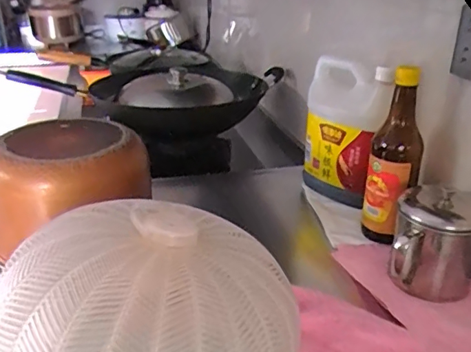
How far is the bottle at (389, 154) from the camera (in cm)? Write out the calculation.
Endpoints: (412, 66), (379, 242)
Physical size ≈ 23.7 cm
Size in the image = √((412 - 379)² + (242 - 66)²) = 179 px
Focal length ≈ 500 px
Depth = focal length × physical size / size in the image = 500 × 23.7 / 179 = 66.2 cm
